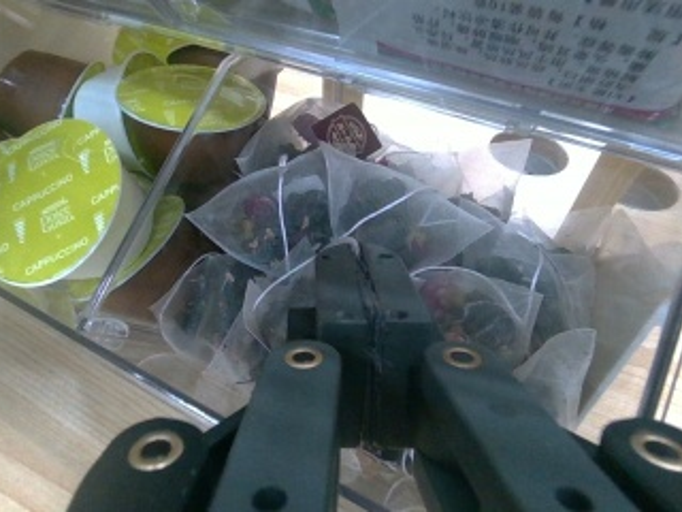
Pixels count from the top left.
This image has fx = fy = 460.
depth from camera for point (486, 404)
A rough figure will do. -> 6cm
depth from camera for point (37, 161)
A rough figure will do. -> 14cm
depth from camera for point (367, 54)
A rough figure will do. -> 11cm
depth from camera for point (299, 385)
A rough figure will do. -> 7cm
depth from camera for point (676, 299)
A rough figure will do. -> 10cm
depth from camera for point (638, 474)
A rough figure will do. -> 5cm
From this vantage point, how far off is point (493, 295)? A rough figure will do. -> 13cm
